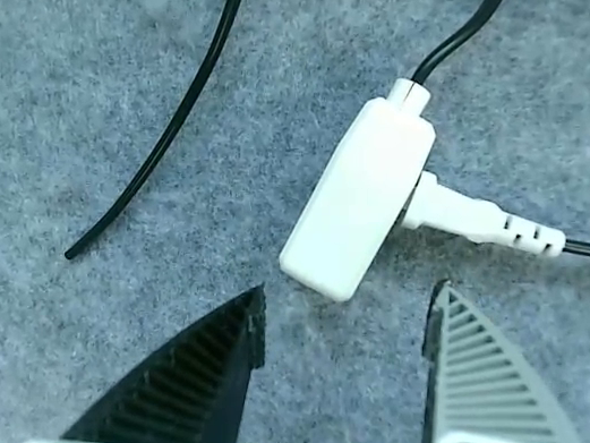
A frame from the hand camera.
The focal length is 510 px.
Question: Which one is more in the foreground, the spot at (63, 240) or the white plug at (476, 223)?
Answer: The white plug at (476, 223)

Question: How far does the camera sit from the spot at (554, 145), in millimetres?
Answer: Approximately 154 millimetres

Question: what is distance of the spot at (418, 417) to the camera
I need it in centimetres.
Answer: Approximately 16.0 centimetres

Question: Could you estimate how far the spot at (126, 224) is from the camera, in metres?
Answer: Approximately 0.196 metres

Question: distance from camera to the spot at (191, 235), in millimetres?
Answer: Approximately 186 millimetres

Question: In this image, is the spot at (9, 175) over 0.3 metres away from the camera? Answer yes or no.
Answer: No

